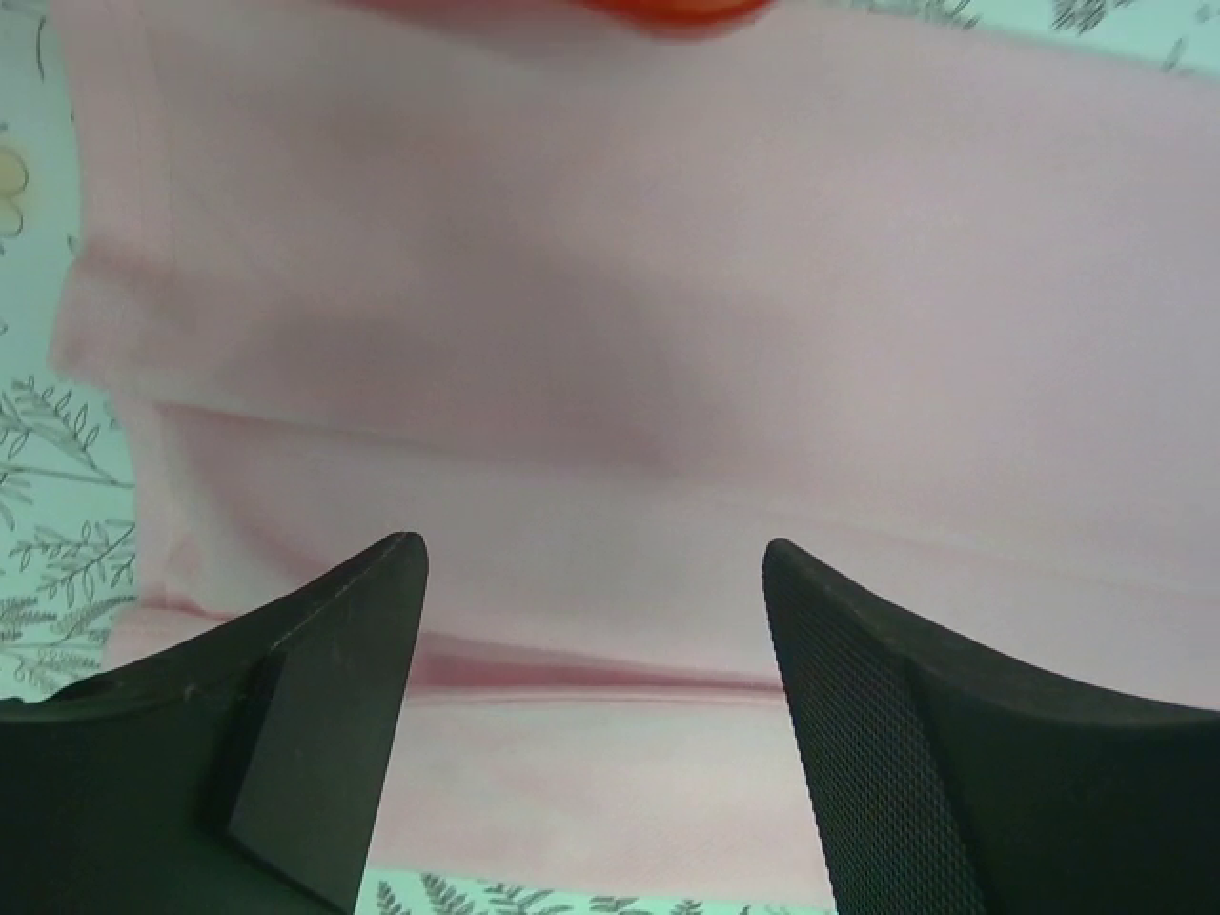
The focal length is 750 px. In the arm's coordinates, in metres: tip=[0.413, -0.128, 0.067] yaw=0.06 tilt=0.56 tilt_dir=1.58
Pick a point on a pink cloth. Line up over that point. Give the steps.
Pink cloth: at (586, 304)
Spot straight below the gripper: (585, 473)
Offset right in the picture ≈ 0.001 m
Offset up in the picture ≈ 0.044 m
Picture right, in the arm's axes = (cos(yaw), sin(yaw)) = (cos(0.06), sin(0.06)) = (0.998, 0.060)
Picture up, in the arm's axes = (-sin(yaw), cos(yaw)) = (-0.060, 0.998)
Move = offset right * picture right + offset up * picture up = 0.001 * (0.998, 0.060) + 0.044 * (-0.060, 0.998) = (-0.002, 0.044) m
Target = tip + move = (0.413, -0.128) + (-0.002, 0.044) = (0.411, -0.084) m
Distance to move = sqrt((-0.002)^2 + 0.044^2) = 0.044 m
Lined up already (within 0.02 m)? 0.044 >= 0.02, so no
